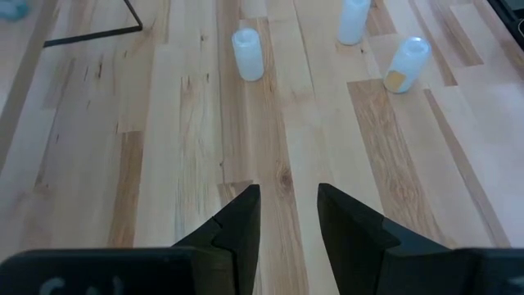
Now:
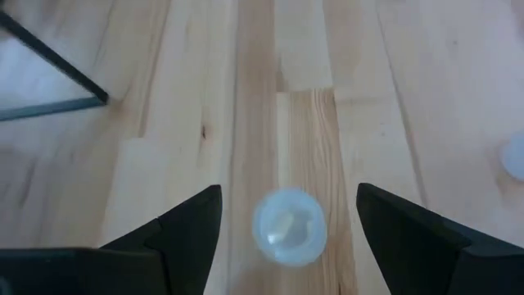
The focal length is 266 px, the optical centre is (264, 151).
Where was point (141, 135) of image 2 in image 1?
[166, 42]
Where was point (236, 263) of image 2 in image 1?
[224, 84]
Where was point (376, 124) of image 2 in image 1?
[287, 27]
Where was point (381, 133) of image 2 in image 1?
[289, 30]
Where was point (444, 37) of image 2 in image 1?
out of view
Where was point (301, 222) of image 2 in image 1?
[250, 34]
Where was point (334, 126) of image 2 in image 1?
[268, 29]
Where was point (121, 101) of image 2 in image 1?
[151, 28]
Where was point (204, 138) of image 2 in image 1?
[202, 40]
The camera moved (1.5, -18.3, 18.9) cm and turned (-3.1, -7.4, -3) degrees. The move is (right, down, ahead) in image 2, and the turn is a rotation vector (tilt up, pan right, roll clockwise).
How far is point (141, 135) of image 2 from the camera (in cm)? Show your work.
Same point in image 1: (166, 42)
Lens distortion: small
With the camera's turn undone = (166, 42) rotated by (3.1, 7.4, 3) degrees = (208, 25)
Shift in y = 25 - 135 = -110 px
Pixels from centre = 25 - 151 = -126 px
Depth = (focal length * move down - pixels from centre * move ahead) / shift = (266 * (-18.3) - (-126) * 18.9) / (-110) = (-4867.8 - (-2381.4)) / (-110) = -2486.4 / (-110) = 22.6 cm
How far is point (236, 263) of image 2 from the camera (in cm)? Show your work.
Same point in image 1: (224, 84)
Lens distortion: small
With the camera's turn undone = (224, 84) rotated by (3.1, 7.4, 3) degrees = (262, 68)
Shift in y = 68 - 263 = -195 px
Pixels from centre = 68 - 151 = -83 px
Depth = (focal length * move down - pixels from centre * move ahead) / shift = (266 * (-18.3) - (-83) * 18.9) / (-195) = (-4867.8 - (-1568.7)) / (-195) = -3299.1 / (-195) = 16.9 cm
